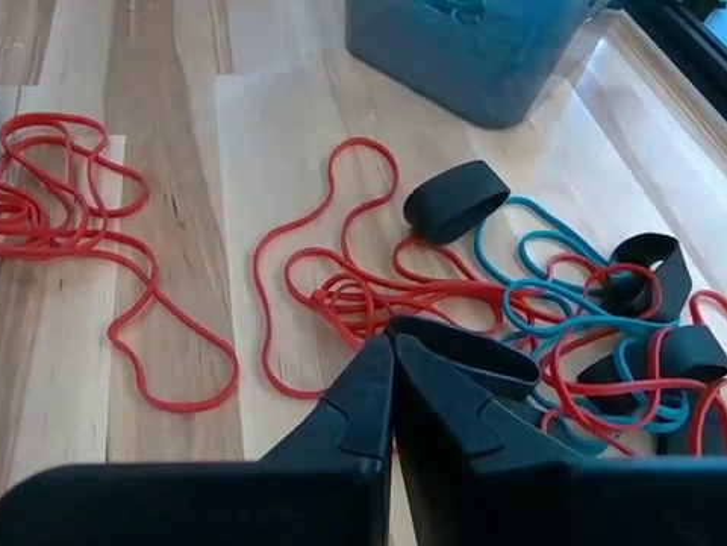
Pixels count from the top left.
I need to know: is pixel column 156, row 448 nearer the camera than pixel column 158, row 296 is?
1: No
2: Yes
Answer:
2
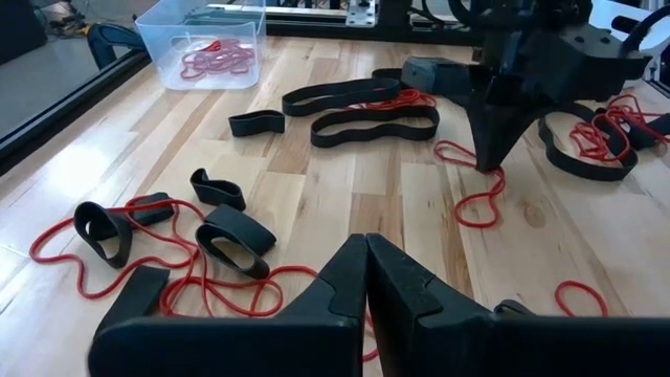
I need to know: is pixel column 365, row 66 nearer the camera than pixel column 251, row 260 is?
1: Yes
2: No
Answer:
2
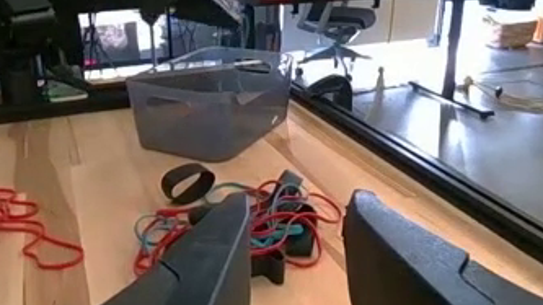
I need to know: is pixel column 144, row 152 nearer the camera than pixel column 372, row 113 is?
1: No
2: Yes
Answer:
2
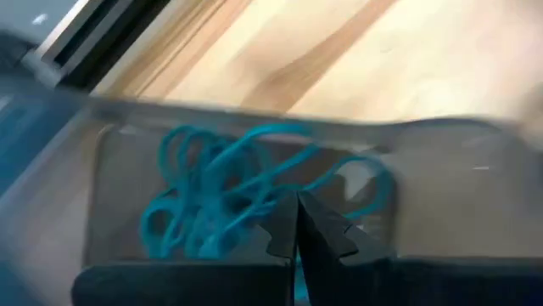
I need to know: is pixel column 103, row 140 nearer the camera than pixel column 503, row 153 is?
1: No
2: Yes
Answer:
1
